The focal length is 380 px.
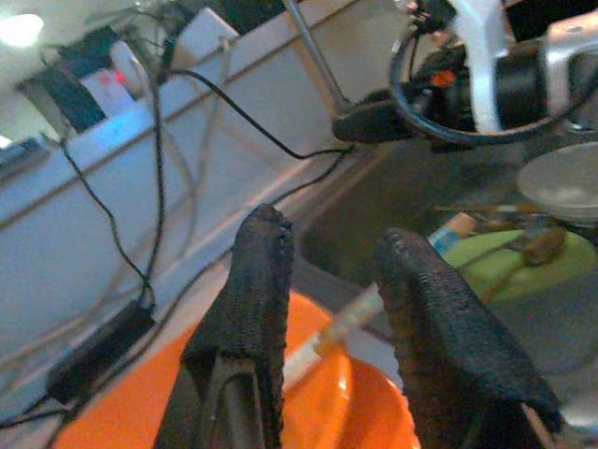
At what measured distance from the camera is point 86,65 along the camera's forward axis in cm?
50.5

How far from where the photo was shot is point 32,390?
459 mm

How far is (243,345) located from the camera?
61mm

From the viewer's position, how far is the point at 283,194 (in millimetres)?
592

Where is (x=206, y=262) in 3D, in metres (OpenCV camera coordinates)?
(-0.137, 0.050, 0.543)

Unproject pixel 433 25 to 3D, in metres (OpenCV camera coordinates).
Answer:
(0.071, -0.110, 0.204)

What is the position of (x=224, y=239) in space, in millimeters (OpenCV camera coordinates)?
(-113, 18, 556)

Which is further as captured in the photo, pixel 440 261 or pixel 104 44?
pixel 104 44

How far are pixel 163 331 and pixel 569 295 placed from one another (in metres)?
0.411

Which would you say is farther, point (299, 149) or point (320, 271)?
point (299, 149)

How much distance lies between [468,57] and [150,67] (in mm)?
421

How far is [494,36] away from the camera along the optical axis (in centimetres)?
20.3

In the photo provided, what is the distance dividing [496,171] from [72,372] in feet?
2.215

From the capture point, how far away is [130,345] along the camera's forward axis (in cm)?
46.5

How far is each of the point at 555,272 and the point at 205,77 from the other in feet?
1.634

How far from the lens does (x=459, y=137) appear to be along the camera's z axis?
0.210 metres

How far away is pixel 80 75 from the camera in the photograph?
19.87 inches

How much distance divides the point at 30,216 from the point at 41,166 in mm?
62

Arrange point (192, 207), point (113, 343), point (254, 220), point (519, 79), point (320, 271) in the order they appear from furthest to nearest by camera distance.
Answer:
point (192, 207), point (113, 343), point (320, 271), point (519, 79), point (254, 220)

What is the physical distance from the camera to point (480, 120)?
21.8 cm

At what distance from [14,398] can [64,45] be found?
0.449 metres

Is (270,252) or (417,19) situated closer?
(270,252)

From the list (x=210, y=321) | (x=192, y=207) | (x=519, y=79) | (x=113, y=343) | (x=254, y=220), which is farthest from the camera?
(x=192, y=207)
